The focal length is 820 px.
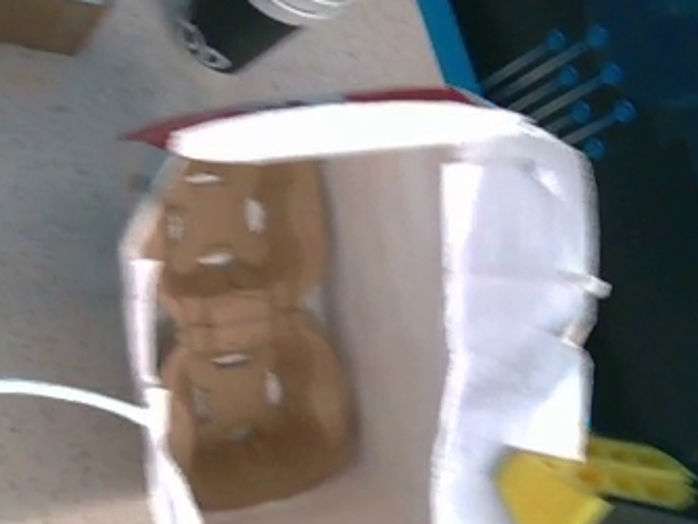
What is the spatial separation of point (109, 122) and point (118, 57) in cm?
5.2

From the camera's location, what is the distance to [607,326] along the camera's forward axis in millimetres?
769

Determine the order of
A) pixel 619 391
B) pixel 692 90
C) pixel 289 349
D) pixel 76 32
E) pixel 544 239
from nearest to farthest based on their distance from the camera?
pixel 544 239, pixel 289 349, pixel 76 32, pixel 692 90, pixel 619 391

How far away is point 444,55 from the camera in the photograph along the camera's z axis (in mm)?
832

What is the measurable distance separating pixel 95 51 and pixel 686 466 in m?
0.45

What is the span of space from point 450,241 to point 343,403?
0.655ft

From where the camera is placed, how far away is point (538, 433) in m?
0.29

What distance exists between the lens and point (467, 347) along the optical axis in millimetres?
284

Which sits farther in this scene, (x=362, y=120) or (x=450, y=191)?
(x=450, y=191)

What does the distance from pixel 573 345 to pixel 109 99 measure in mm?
387

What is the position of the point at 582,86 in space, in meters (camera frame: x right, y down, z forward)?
(0.216, -0.162, 0.767)

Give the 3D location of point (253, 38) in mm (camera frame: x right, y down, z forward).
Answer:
(-65, -151, 563)

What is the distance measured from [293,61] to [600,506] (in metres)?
0.49

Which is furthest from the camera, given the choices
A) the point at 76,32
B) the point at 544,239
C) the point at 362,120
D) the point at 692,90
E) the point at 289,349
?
the point at 692,90

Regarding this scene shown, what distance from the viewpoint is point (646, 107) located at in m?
0.72

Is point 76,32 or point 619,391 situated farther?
point 619,391

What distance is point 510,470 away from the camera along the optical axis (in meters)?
0.29

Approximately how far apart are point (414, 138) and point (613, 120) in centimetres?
55.0

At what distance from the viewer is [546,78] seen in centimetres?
79.4

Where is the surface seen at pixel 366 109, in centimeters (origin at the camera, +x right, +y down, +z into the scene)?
(0.5, -4.4, 23.8)

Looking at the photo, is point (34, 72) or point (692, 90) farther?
point (692, 90)

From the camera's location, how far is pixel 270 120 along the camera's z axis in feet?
0.74

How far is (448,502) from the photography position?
0.30 metres
